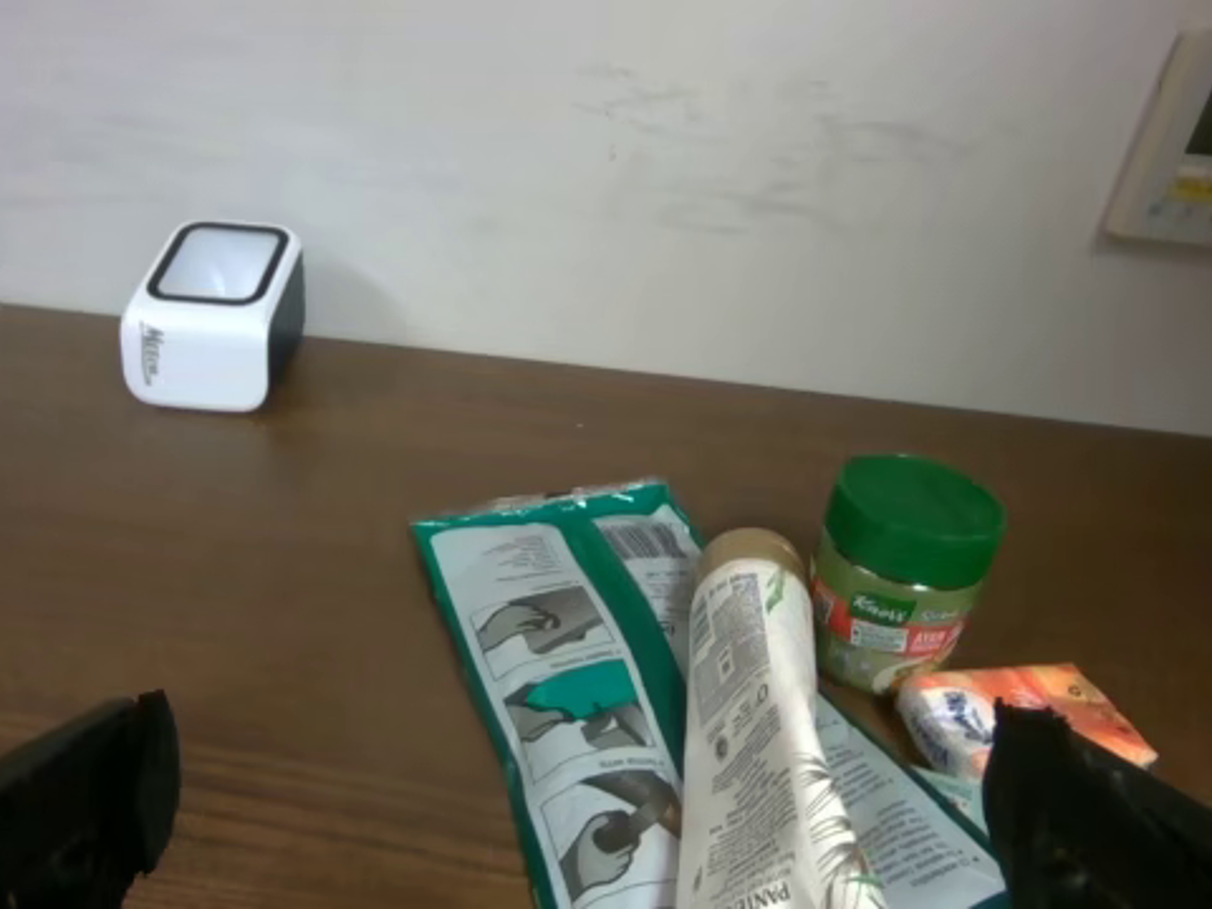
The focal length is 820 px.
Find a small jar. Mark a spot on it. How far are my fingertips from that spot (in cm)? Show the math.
Where the fingertips would meet: at (559, 752), depth: about 9.5 cm
Small jar: at (912, 534), depth: about 30.5 cm
Forward = object depth - fingertip depth = 30.5 - 9.5 = 21.0 cm
Right of the fingertips: about 13.2 cm
Down from the fingertips: about -0.4 cm
Distance = sqrt(forward^2 + right^2 + down^2) = sqrt(21.0^2 + 13.2^2 + (-0.4)^2) = 24.8 cm
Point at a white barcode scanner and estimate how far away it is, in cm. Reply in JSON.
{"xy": [210, 326], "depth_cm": 49.1}
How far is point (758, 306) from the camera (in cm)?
59.7
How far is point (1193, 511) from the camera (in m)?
0.515
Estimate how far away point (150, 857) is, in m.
0.094
